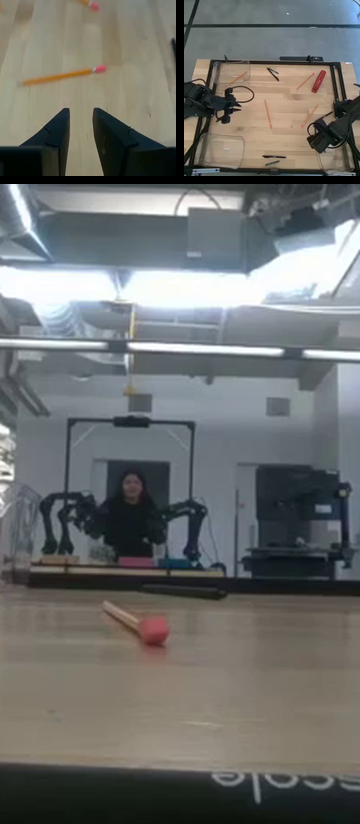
Relative to the camera, point (16, 69) sits at a depth of 35.2cm.
Relative to the camera, the pencil at (63, 76) sits at a depth of 35.4cm.
Relative to the camera, point (105, 26) sits at a depth of 43.3cm.
Relative to the camera, point (37, 15) sits at a depth of 42.9cm.
